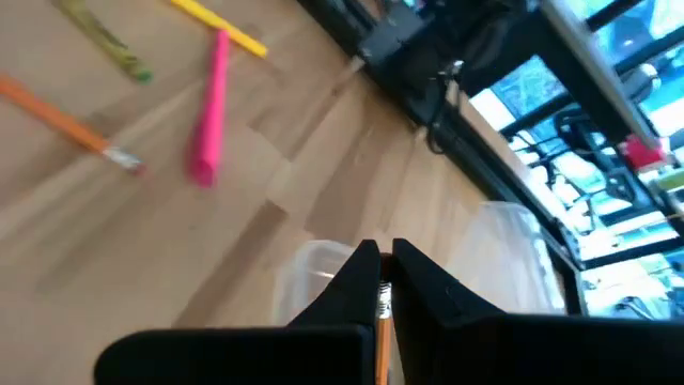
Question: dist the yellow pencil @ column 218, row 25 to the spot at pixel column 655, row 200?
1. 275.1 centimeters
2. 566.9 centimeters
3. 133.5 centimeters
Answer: 1

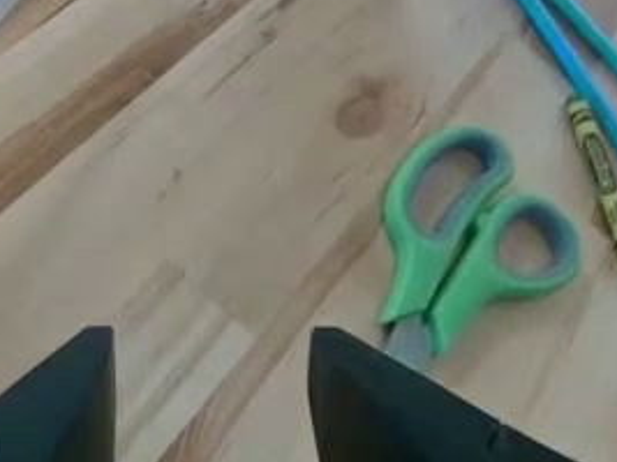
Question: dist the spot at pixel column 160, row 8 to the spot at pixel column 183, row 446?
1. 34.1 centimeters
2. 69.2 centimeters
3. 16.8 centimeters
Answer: 3

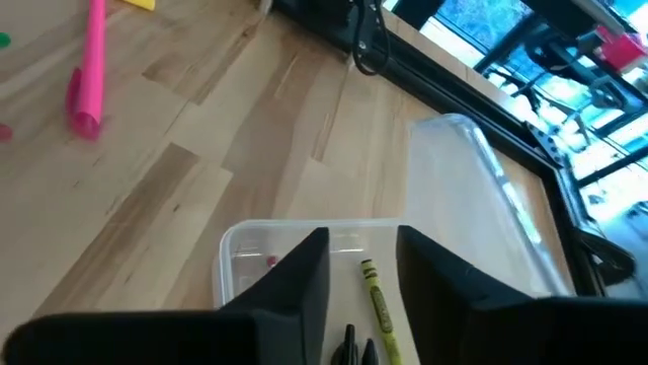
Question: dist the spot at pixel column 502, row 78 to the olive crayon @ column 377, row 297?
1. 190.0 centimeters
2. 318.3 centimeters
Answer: 2

